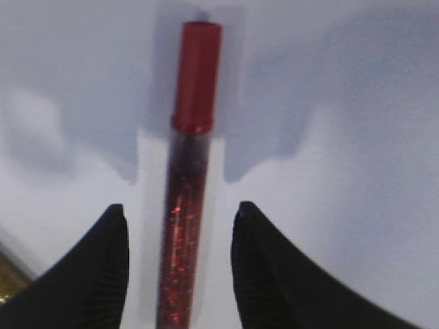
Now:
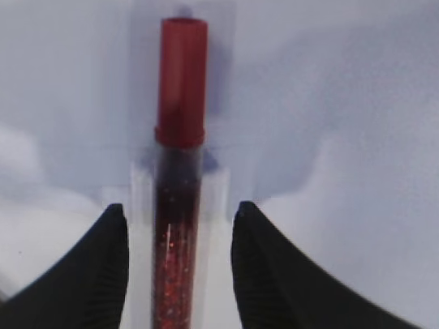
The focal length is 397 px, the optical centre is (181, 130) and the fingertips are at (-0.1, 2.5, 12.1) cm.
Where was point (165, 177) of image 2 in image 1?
[177, 159]
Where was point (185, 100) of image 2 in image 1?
[198, 93]
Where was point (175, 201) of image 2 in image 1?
[185, 179]
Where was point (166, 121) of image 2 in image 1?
[181, 111]
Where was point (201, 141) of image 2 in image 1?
[210, 128]
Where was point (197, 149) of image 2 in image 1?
[206, 135]
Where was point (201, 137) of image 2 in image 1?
[210, 124]
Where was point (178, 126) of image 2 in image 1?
[192, 113]
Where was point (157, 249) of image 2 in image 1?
[167, 224]
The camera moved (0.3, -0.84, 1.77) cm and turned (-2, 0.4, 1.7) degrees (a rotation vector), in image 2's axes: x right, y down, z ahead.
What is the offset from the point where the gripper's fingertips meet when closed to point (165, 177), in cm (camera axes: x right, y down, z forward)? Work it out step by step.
In image 1: (177, 159)
Lens distortion: small
With the camera's turn undone = (177, 159) rotated by (2, -0.4, -1.7) degrees = (175, 145)
Parallax in y = 145 - 177 = -32 px
Pixels from centre = 145 - 130 = 15 px
Depth = (focal length × move down - pixels from centre × move ahead) / parallax = (397 × (-0.84) - 15 × 1.77) / (-32) = (-333.48 - 26.55) / (-32) = -360.03 / (-32) = 11.3 cm
Right of the camera = (x - centre x) × depth / focal length = (165 - 181) × 11.3 / 397 = -0.5 cm
Down from the camera = (y - centre y) × depth / focal length = (177 - 130) × 11.3 / 397 = 1.3 cm
From the fingertips = (right, down, depth) - fingertips = (-0.5, 1.3, 11.3) - (-0.1, 2.5, 12.1) = (-0.4, -1.2, -0.8) cm
Between the fingers? maybe
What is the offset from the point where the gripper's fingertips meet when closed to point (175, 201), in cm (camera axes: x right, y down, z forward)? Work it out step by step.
In image 1: (185, 179)
Lens distortion: small
With the camera's turn undone = (185, 179) rotated by (2, -0.4, -1.7) degrees = (183, 165)
Parallax in y = 165 - 201 = -36 px
Pixels from centre = 165 - 130 = 35 px
Depth = (focal length × move down - pixels from centre × move ahead) / parallax = (397 × (-0.84) - 35 × 1.77) / (-36) = (-333.48 - 61.95) / (-36) = -395.43 / (-36) = 11.0 cm
Right of the camera = (x - centre x) × depth / focal length = (175 - 181) × 11.0 / 397 = -0.2 cm
Down from the camera = (y - centre y) × depth / focal length = (201 - 130) × 11.0 / 397 = 2.0 cm
From the fingertips = (right, down, depth) - fingertips = (-0.2, 2.0, 11.0) - (-0.1, 2.5, 12.1) = (-0.1, -0.5, -1.1) cm
Between the fingers? yes
